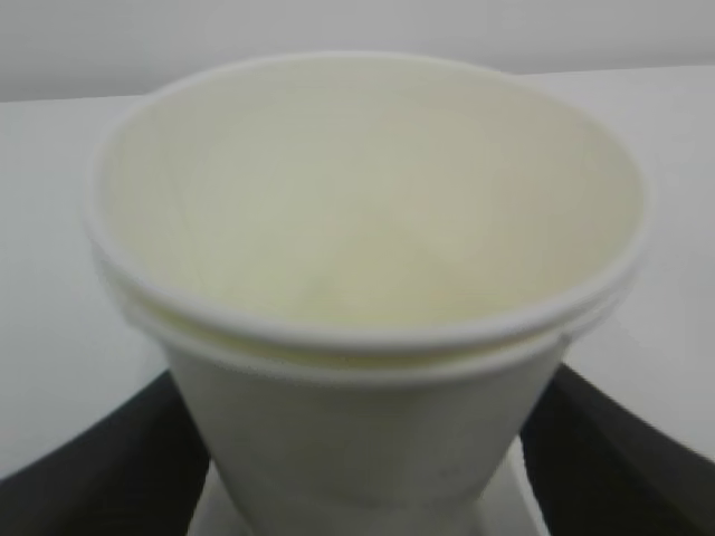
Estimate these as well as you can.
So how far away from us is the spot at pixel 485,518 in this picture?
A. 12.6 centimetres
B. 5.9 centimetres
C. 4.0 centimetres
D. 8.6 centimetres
A
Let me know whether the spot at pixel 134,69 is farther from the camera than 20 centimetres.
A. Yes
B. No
A
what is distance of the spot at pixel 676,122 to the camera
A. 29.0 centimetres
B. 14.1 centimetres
A
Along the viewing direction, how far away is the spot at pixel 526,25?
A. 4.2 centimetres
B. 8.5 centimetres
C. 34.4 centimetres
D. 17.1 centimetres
C
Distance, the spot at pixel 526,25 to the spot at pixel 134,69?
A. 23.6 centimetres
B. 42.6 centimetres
A
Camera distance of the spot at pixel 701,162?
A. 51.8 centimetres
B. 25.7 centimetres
B
